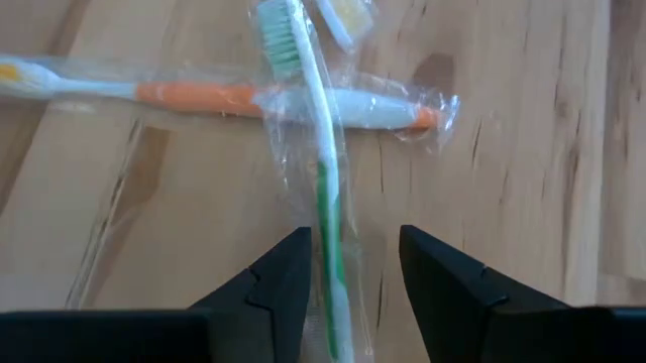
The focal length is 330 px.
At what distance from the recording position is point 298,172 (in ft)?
0.388

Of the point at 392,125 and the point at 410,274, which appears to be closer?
the point at 410,274

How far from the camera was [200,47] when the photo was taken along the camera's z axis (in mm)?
136

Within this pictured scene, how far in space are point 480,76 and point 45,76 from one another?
6.87 inches

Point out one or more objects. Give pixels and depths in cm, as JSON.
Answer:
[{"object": "green wrapped toothbrush", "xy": [322, 192], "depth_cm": 10.8}]

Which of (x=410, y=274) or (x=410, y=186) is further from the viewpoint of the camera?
(x=410, y=186)

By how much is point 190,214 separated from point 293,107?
5.4 centimetres

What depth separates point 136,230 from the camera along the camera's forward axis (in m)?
0.119

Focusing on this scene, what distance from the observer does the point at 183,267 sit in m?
0.115

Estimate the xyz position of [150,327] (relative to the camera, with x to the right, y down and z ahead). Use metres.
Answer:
(-0.019, 0.016, 0.035)

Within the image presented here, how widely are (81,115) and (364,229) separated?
0.404 ft

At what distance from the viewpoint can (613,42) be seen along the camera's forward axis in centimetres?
12.9

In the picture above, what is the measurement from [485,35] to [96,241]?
0.171 metres

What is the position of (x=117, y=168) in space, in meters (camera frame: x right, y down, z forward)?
(-0.081, -0.005, 0.124)

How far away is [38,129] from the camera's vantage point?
0.432 ft

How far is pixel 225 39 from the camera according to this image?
0.137 metres

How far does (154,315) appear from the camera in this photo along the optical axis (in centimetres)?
3.5
